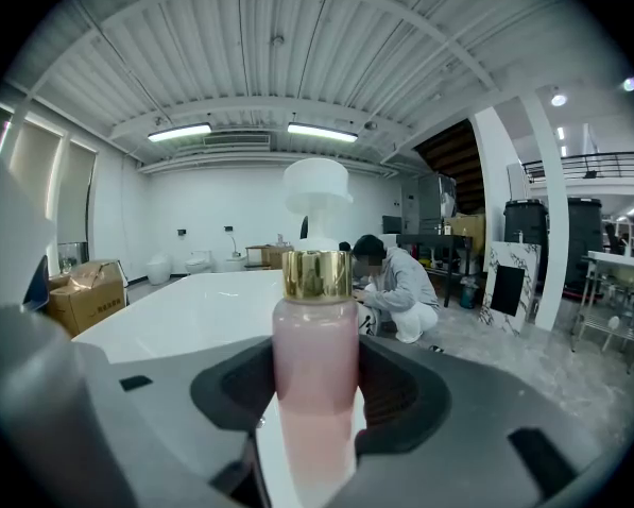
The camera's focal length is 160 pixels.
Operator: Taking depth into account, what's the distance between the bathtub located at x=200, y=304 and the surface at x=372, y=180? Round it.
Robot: 4.6 meters
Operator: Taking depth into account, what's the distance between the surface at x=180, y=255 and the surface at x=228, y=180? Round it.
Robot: 2.1 meters
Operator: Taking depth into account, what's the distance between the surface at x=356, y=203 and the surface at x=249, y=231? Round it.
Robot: 2.7 meters
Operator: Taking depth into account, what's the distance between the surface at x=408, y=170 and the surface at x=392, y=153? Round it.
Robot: 1.1 meters
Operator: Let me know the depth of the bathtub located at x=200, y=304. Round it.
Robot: 0.9 meters
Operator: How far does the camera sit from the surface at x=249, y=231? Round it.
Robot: 3.5 meters
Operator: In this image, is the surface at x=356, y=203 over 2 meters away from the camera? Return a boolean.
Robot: True
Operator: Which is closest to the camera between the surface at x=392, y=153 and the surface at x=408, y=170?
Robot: The surface at x=392, y=153
